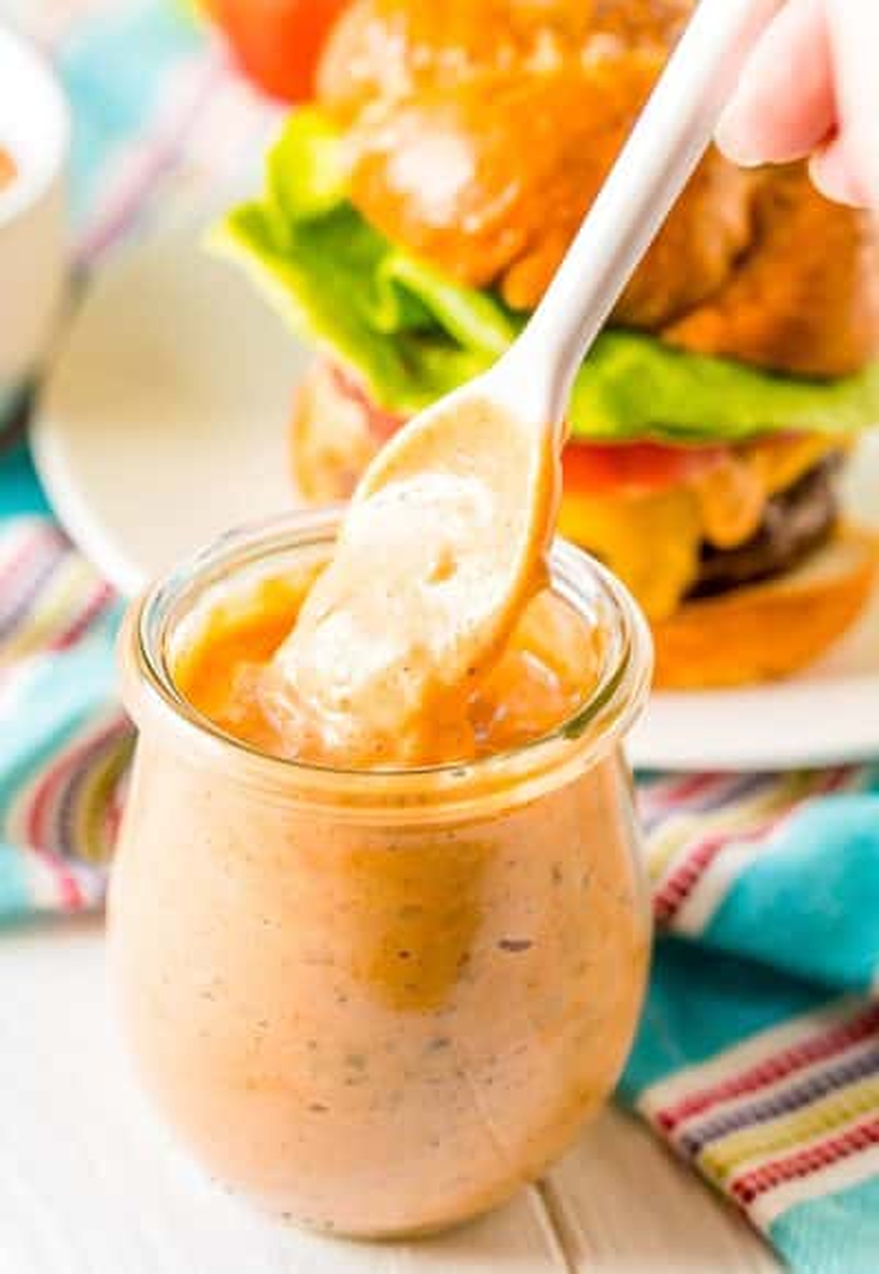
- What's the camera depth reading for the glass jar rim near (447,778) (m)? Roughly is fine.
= 0.47
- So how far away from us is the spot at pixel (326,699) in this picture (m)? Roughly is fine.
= 0.49
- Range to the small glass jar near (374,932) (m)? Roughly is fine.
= 0.48
